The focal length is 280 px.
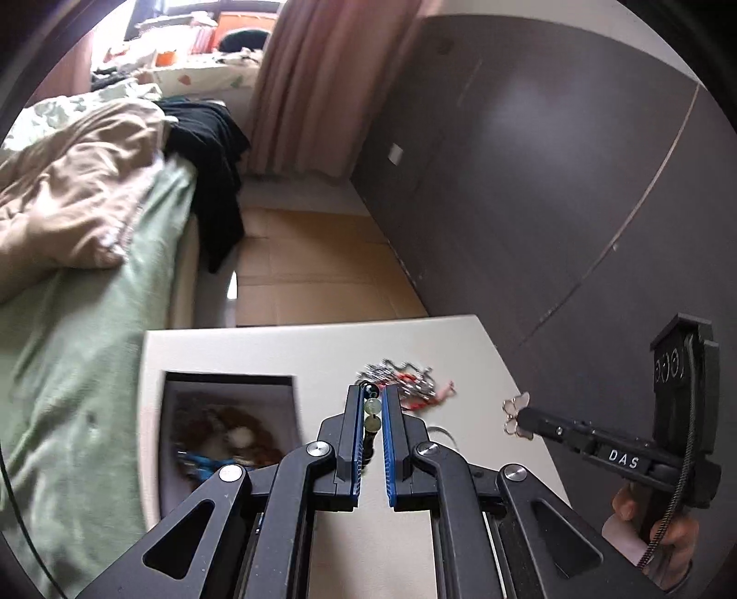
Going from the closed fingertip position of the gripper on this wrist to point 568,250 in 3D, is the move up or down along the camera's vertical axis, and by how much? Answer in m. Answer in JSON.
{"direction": "up", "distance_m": 0.203}

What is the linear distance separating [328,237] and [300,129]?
26.48 inches

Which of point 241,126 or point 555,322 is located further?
point 241,126

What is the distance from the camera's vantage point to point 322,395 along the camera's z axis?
0.263 m

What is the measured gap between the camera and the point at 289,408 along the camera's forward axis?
20.5 centimetres

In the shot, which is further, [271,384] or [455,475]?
[271,384]

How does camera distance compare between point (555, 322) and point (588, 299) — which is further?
point (555, 322)

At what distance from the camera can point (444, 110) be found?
85.4cm

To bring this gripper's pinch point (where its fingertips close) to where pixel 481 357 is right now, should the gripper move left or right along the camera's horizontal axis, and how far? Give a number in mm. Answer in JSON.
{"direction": "right", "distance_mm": 151}

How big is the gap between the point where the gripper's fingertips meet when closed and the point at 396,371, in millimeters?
183

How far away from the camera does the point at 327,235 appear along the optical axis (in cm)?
119.8

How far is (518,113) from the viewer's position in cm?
58.6

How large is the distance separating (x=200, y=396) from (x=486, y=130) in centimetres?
99.2

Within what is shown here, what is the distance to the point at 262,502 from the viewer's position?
2.40 inches

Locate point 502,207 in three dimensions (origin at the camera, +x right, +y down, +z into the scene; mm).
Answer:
(386, -330, 717)

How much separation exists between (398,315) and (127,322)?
869mm

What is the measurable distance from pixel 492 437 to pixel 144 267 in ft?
1.602

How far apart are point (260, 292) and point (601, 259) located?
97.6 cm

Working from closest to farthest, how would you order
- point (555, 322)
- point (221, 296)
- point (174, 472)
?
point (174, 472), point (555, 322), point (221, 296)

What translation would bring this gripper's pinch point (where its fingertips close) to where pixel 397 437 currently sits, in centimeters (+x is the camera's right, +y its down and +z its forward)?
(0.9, 0.4, -4.4)

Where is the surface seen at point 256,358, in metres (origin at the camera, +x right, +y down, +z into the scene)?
(-0.113, 0.038, 0.263)

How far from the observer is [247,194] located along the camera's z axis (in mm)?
1225

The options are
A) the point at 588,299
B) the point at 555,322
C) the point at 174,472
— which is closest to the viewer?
the point at 174,472

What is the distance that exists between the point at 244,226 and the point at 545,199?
109.8 cm

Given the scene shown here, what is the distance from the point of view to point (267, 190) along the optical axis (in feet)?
4.244

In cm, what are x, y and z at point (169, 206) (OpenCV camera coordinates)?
(-35.9, -20.3, 38.1)

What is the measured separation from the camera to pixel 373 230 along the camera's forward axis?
1.340 metres
